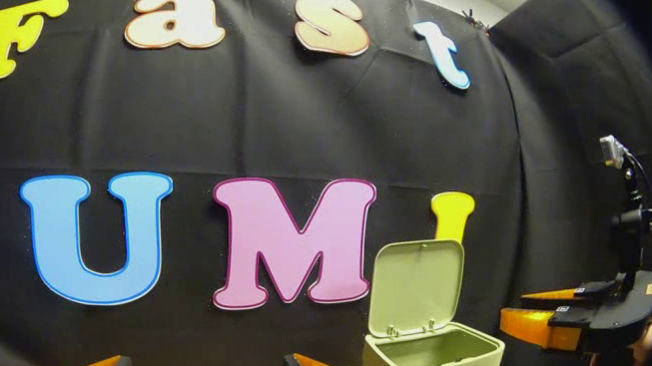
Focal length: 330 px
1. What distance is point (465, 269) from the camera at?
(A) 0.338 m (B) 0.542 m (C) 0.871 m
(C) 0.871 m
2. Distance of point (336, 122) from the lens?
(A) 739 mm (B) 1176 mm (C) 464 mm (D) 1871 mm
(A) 739 mm
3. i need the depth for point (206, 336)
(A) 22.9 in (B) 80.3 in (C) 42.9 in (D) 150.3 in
(A) 22.9 in
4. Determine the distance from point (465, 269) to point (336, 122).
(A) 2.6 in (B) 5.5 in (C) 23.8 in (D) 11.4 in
(C) 23.8 in
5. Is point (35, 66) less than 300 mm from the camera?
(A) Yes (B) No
(B) No
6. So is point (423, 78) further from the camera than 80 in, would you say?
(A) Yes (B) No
(B) No
